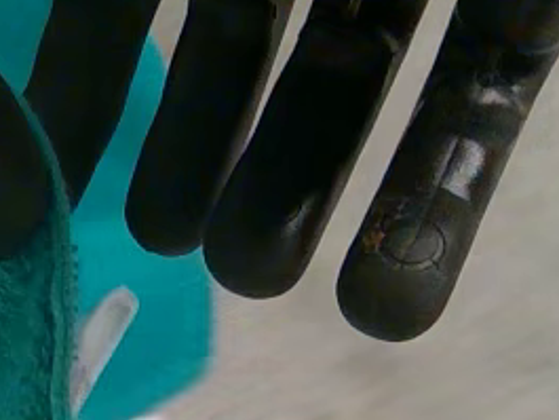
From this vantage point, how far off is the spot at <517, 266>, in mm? 581
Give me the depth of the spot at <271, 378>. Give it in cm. 60.4
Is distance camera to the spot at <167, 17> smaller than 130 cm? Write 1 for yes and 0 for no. 1
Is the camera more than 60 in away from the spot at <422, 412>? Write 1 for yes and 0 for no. 0
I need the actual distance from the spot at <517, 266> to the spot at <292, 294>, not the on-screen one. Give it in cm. 15.0
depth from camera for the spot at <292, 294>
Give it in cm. 60.2
